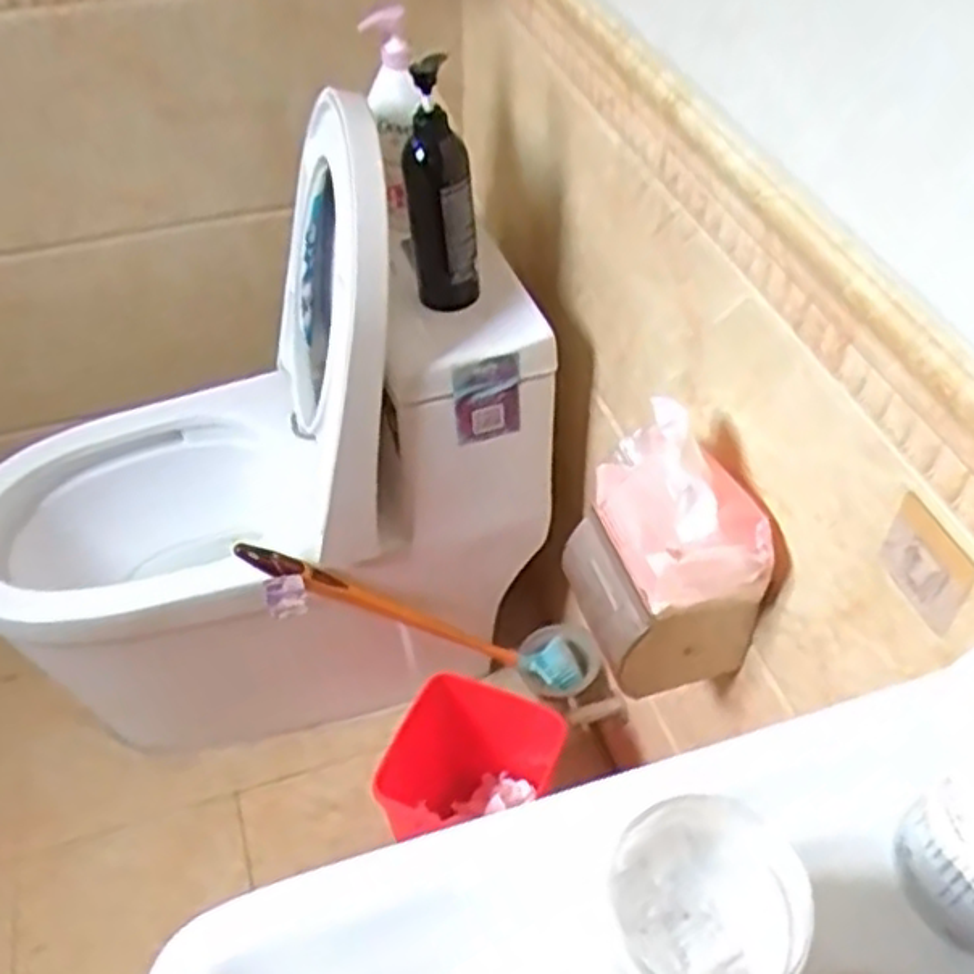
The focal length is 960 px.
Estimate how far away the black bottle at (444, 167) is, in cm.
92.6
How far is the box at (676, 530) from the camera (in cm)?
82.5
